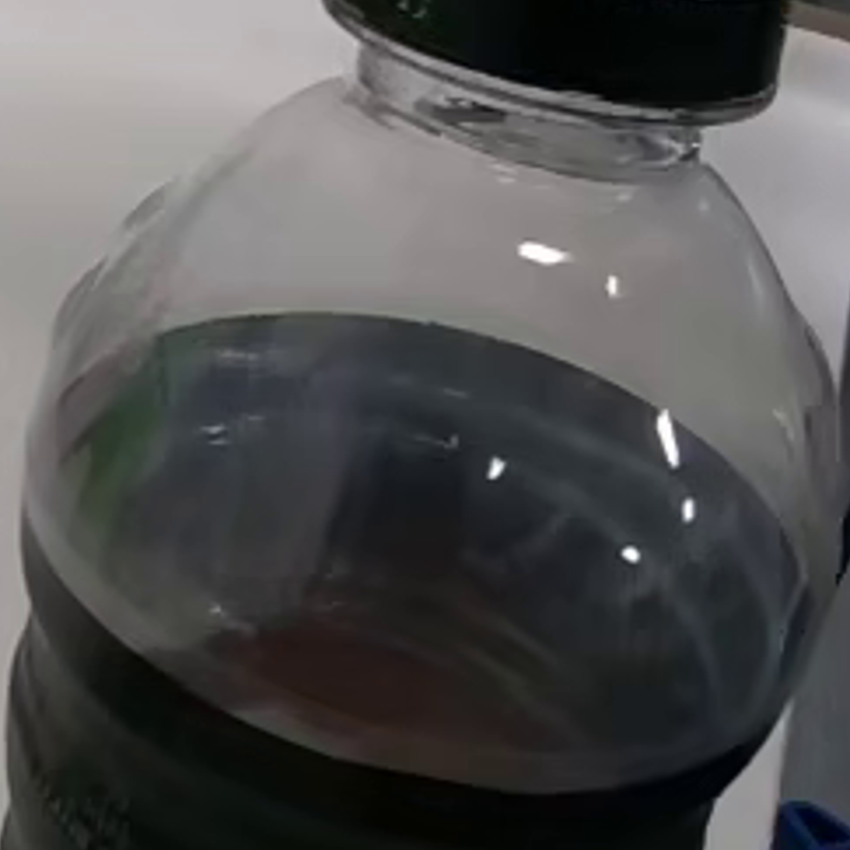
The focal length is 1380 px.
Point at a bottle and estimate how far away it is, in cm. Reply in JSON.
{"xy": [407, 568], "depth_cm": 9.3}
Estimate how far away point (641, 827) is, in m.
0.10
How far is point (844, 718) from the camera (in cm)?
159.1
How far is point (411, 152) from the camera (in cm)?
9.5
